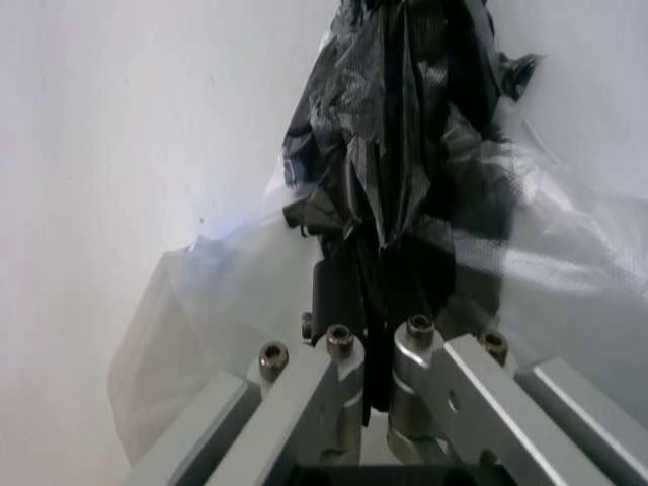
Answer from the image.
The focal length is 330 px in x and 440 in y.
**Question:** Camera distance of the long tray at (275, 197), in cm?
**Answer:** can't see any long tray

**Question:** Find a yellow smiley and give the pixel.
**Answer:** not in this picture

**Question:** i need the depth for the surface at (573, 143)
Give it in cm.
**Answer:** ~11.5 centimetres

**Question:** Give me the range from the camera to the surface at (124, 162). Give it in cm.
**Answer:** ~23.4 centimetres

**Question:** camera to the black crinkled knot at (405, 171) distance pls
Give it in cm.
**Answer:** ~10.3 centimetres

